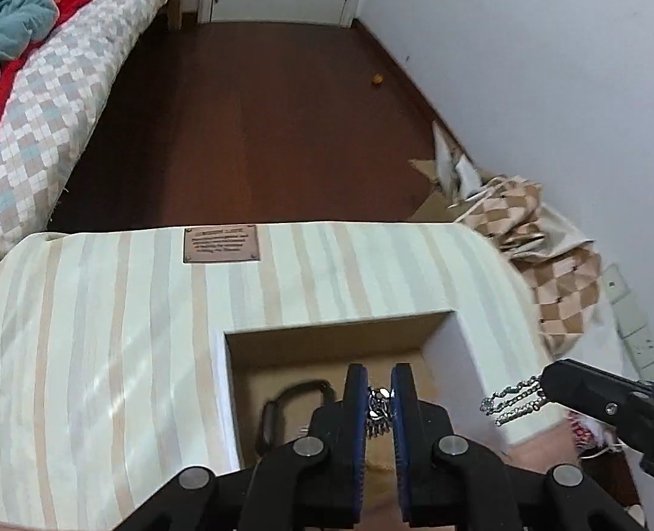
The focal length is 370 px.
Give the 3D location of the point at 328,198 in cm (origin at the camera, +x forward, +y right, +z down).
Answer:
(106.6, 0.2, -19.4)

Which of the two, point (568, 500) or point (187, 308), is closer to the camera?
point (568, 500)

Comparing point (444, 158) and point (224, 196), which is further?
point (224, 196)

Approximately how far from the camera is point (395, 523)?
0.23 meters

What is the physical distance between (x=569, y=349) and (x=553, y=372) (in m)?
0.72

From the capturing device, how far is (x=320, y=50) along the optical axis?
1682mm

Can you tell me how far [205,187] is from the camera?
100.4 cm

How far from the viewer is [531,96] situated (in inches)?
34.36

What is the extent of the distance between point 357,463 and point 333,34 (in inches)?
89.70

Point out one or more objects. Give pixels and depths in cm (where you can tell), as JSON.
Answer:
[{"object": "open box", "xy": [467, 350], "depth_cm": 25.8}, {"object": "silver chain", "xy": [377, 410]}]

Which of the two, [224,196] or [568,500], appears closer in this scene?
[568,500]

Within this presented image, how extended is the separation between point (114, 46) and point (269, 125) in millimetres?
667

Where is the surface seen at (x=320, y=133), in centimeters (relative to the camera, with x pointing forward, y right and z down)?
(124.1, -3.0, -46.2)

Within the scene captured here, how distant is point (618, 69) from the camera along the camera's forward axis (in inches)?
22.54

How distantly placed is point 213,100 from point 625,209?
1367 mm

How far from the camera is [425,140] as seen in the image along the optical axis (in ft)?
4.43

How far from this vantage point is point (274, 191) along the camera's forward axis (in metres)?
1.04

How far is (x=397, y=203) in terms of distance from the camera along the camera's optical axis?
1.11 m
